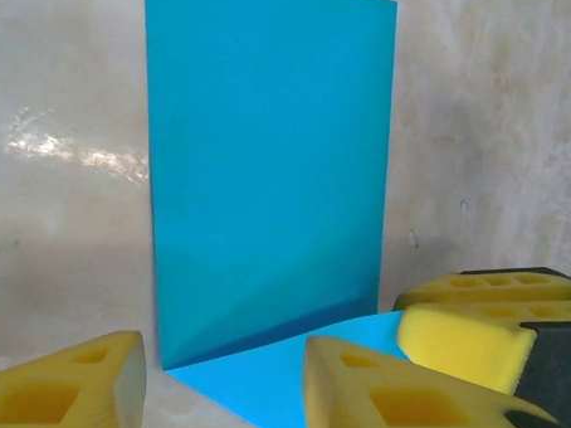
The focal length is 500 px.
Where do I need to move, side to side and up and down, to be pointing at the paper at (269, 73)? Give it in meters. Digits only. Count right and down as positive. +0.013, -0.036
In gripper-forward terms, how far away is the paper at (269, 73) from the tips? Give it in meters. Digits only. 0.072
